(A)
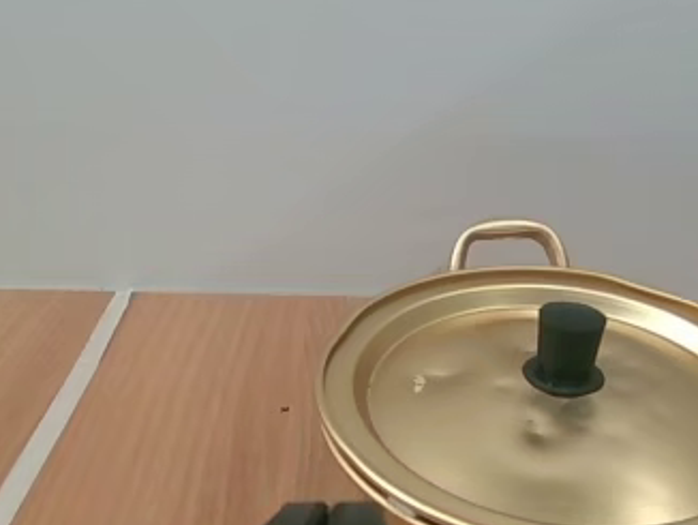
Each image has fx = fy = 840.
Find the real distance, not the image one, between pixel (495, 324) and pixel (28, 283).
Roughly 0.305 meters in a straight line.
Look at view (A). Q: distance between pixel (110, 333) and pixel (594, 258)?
It's about 0.275 meters.
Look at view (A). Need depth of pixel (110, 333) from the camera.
Somewhere near 0.459 meters.
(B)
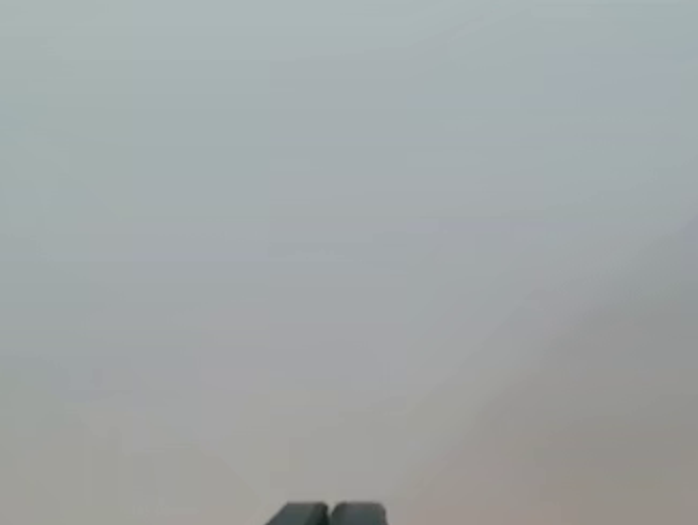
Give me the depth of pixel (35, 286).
0.498 meters, roughly.
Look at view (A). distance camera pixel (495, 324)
It's about 0.326 meters away.
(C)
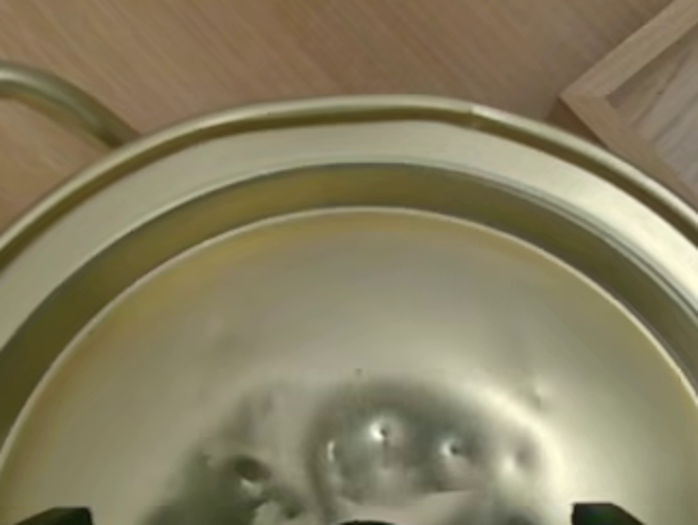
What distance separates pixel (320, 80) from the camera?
Somewhere near 0.231 meters.
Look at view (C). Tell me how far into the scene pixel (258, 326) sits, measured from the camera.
Close to 0.144 meters.
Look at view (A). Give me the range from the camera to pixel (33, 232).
About 0.493 meters from the camera.
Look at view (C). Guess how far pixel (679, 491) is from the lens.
0.133 meters or so.
